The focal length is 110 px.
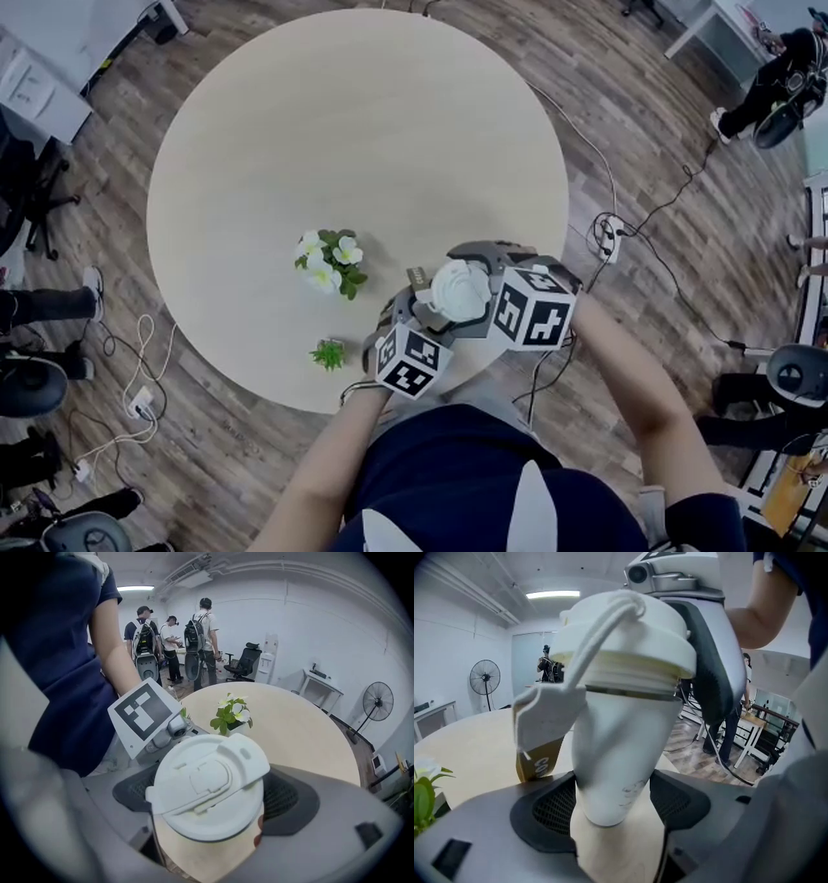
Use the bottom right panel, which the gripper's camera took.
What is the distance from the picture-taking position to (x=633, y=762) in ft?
0.174

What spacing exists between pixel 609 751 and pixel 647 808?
16.5 cm

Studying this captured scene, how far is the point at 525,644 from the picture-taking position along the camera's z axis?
215.6 cm

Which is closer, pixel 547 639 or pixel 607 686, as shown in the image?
pixel 607 686

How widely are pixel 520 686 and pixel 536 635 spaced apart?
1639mm

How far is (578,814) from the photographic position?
0.116 metres

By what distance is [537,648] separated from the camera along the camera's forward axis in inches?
92.04

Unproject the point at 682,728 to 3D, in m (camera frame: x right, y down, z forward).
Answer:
(1.573, 0.288, 2.584)

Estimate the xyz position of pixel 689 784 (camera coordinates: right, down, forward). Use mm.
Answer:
(40, 38, 51)

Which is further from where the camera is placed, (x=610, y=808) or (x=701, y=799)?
(x=610, y=808)

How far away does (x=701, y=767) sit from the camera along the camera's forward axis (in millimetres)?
1381

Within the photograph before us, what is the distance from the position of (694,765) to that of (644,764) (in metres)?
1.892

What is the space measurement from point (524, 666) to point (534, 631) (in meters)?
1.115

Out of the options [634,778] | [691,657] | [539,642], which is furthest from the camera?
[539,642]

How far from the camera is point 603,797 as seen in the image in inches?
2.58

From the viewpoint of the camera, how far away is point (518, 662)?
2.242m

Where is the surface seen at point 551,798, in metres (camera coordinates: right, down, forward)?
(-0.039, 0.046, 0.045)

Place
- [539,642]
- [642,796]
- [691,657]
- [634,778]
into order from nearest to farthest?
[691,657]
[634,778]
[642,796]
[539,642]

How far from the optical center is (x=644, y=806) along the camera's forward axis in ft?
0.469

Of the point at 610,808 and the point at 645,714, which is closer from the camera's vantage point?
the point at 645,714

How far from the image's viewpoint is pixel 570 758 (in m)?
0.226

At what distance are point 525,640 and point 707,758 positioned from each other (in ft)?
17.329

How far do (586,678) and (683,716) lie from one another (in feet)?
13.120
